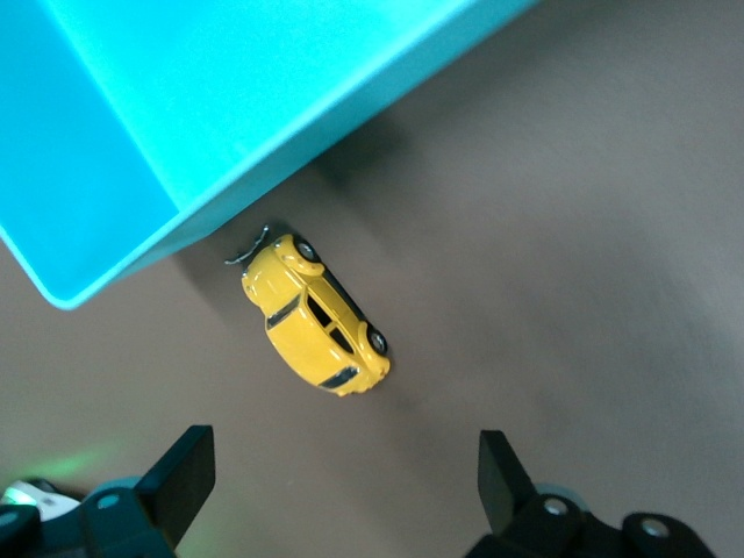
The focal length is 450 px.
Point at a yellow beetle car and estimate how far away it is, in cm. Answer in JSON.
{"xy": [319, 330], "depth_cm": 24.8}
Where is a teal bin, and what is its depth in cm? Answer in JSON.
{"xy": [141, 105], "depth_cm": 27.3}
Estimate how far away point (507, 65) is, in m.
0.210
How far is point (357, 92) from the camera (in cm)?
14.9
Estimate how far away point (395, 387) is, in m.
0.286
